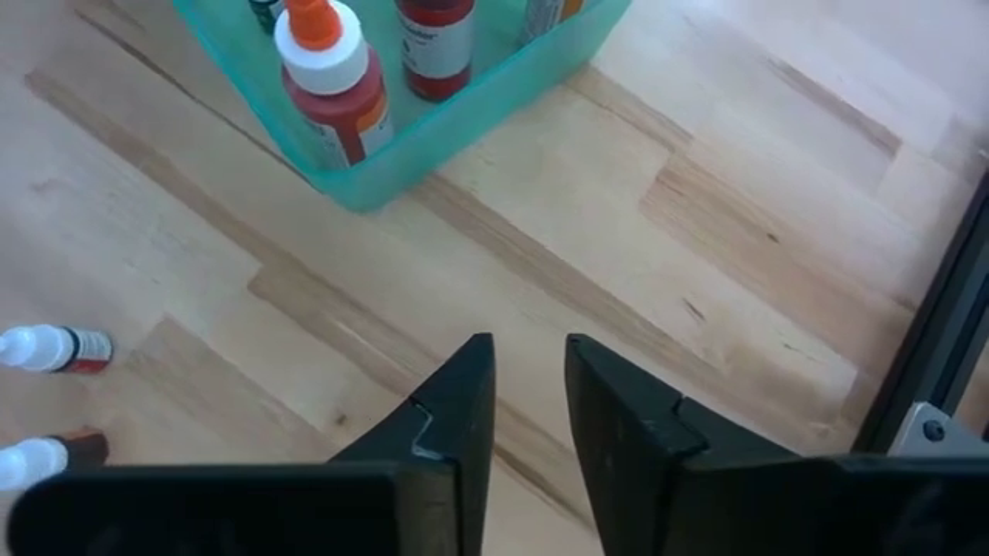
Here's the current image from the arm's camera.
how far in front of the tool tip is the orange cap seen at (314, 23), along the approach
0.069 metres
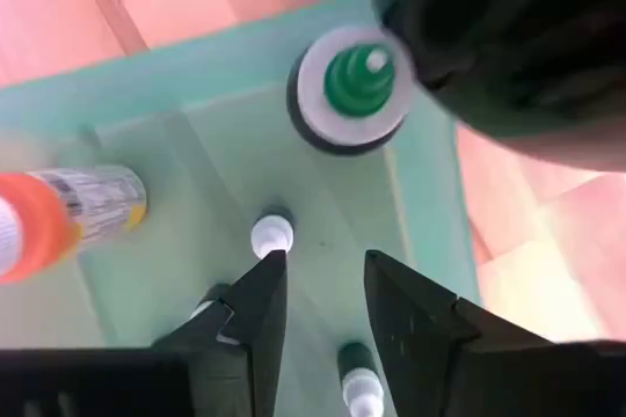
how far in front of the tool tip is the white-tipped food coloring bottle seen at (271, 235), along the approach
0.029 metres
